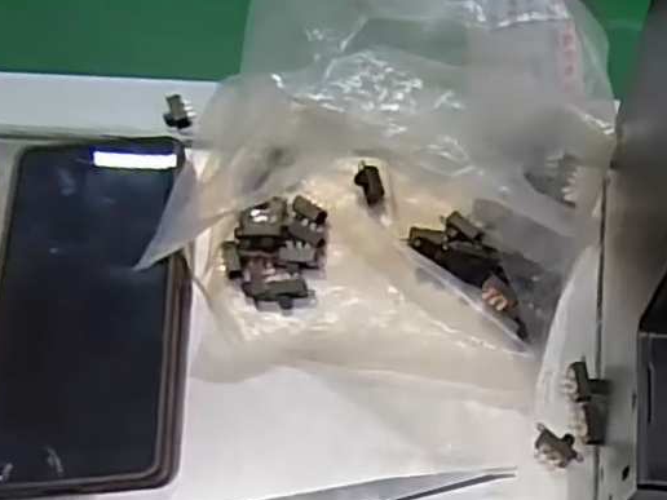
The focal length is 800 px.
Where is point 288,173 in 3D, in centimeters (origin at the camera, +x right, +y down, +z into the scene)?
(-1.9, -3.5, 38.7)

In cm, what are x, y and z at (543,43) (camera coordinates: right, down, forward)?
(9.4, -9.1, 35.6)

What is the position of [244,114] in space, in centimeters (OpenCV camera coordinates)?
(-3.9, -6.2, 39.0)

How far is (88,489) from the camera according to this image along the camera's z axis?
1.094 ft

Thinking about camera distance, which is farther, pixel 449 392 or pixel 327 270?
pixel 327 270

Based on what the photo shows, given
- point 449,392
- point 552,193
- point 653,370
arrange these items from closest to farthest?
point 653,370 < point 449,392 < point 552,193

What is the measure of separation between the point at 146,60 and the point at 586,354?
48.7cm

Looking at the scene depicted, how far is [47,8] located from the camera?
64.9cm

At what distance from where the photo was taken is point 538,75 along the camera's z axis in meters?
0.362

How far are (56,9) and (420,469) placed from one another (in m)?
0.490

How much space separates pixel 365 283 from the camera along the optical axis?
36.8 centimetres

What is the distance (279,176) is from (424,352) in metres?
0.110

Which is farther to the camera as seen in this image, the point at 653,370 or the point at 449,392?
the point at 449,392

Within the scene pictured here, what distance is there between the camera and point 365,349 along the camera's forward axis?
1.130 ft

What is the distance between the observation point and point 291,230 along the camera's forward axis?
0.370 m

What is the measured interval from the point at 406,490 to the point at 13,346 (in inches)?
6.95

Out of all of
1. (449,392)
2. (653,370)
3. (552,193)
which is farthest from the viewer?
(552,193)

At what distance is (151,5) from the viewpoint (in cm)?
69.5

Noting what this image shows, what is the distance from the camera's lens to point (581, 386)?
1.035ft

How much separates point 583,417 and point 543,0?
7.11 inches

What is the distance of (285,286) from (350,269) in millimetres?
32

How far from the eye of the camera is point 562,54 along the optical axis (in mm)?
361
